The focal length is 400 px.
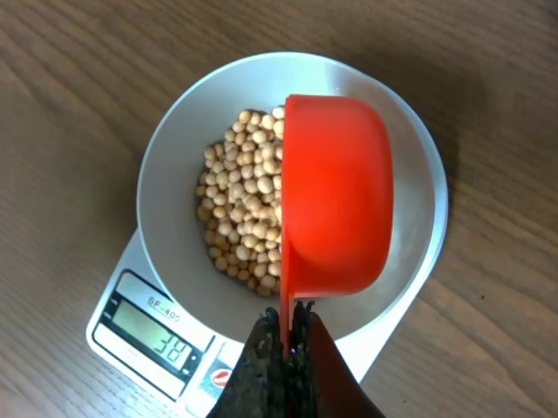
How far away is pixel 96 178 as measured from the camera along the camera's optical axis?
263mm

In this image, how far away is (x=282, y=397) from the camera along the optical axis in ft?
0.209

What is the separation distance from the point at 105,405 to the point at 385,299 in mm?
210

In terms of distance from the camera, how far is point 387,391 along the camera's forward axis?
0.233 meters

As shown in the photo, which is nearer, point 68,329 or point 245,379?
point 245,379

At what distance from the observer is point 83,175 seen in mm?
265

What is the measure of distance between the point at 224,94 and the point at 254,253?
76mm

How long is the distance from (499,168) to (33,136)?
297 mm

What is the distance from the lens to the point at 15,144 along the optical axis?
0.274m

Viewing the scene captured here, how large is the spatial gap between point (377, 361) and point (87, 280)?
19.1 cm

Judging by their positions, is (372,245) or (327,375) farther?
(372,245)

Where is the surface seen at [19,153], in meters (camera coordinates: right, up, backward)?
(-0.180, 0.038, -0.273)

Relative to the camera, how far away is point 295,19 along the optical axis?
0.243m

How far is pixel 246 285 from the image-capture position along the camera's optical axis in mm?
197

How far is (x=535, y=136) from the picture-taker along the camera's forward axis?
0.724ft

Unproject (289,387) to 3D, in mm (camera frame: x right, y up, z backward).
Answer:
(2, -30, -67)
